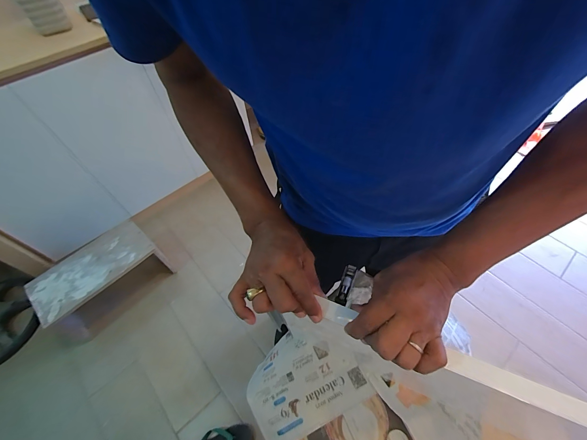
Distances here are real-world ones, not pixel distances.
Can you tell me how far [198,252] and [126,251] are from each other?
0.32 metres

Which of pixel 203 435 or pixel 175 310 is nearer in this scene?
pixel 203 435

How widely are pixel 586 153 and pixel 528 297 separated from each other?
4.477ft

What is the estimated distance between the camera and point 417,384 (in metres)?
0.59

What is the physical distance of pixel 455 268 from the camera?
31.3 cm

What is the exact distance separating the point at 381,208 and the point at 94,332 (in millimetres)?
1428

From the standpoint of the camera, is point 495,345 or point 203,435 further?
point 495,345

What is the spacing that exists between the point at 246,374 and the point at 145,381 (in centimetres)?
39.7

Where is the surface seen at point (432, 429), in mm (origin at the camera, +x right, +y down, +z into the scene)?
(271, 408, 534)

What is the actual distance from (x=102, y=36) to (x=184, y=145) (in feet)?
2.07

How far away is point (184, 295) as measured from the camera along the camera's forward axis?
50.04 inches

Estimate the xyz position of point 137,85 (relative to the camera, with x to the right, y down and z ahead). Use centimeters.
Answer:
(-73.7, -63.7, 129.9)

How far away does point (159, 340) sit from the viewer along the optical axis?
115.5cm

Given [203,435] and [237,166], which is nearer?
[237,166]

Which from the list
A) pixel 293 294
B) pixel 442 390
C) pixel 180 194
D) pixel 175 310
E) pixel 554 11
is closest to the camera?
pixel 554 11

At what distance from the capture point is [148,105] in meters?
1.42

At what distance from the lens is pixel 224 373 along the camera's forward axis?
42.94 inches

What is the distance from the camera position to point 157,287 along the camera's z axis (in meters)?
1.29

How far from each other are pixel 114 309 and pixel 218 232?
56.6 cm

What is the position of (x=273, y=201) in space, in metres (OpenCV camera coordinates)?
(-0.027, -0.025, 0.377)

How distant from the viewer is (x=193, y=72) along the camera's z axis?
1.119 feet

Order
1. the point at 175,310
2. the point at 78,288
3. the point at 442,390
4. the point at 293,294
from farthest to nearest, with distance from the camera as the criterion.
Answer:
the point at 175,310 → the point at 78,288 → the point at 442,390 → the point at 293,294

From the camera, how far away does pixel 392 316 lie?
284mm
